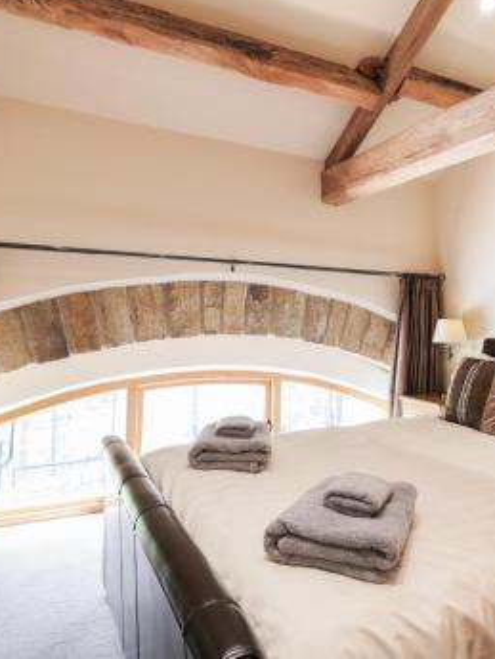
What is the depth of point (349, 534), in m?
1.23
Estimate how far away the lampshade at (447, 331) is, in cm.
373.8
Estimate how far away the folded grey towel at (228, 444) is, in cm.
198.2
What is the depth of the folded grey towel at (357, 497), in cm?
139.4
